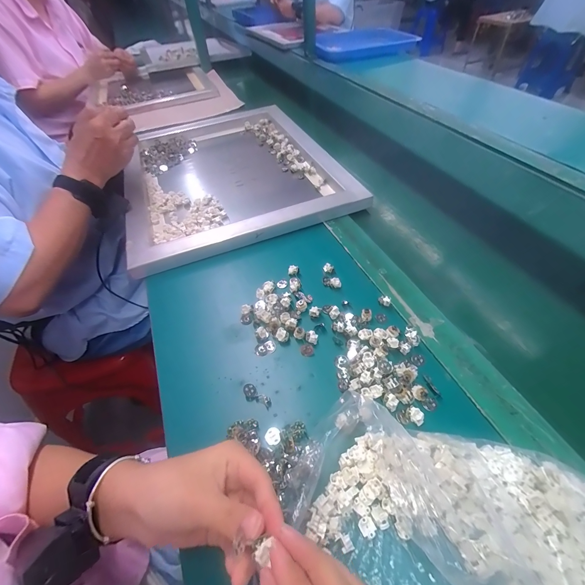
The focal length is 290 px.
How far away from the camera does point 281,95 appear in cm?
122.5

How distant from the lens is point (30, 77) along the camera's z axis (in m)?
1.005

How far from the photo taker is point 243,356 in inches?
14.09

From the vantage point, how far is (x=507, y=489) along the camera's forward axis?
0.811 ft

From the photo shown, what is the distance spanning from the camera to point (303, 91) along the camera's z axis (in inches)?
44.81

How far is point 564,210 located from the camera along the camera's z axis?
493 mm

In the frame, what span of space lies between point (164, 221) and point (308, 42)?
1206 mm

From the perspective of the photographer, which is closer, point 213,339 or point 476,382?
point 476,382

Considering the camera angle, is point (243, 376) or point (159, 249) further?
point (159, 249)

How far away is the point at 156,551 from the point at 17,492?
0.561 ft

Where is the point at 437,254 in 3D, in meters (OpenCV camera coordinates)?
(0.228, -0.059, 0.461)

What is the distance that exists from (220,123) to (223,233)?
0.495m

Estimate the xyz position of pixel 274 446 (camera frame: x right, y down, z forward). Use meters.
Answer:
(-0.018, 0.152, 0.288)

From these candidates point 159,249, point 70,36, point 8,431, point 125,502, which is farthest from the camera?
point 70,36

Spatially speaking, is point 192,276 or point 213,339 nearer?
point 213,339

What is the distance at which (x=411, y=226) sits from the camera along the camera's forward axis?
508 millimetres

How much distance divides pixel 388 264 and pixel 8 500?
47.6 cm

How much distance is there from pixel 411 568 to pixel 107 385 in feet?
2.299

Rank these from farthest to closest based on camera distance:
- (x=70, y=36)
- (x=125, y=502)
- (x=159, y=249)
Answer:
(x=70, y=36) → (x=159, y=249) → (x=125, y=502)

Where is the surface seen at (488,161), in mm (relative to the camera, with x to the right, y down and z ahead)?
(366, -245, 549)

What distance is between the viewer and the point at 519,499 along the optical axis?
0.794 ft

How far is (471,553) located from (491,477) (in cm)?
6.0

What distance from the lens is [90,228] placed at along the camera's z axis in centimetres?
50.6
